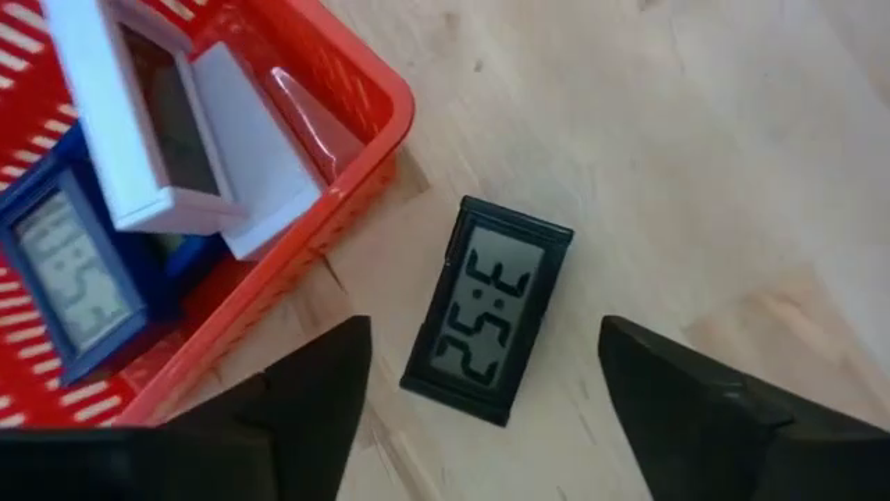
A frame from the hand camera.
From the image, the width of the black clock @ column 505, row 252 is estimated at 3.3 cm.
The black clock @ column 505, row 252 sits 13.6 cm from the camera.
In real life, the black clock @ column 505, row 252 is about 6.2 cm long.
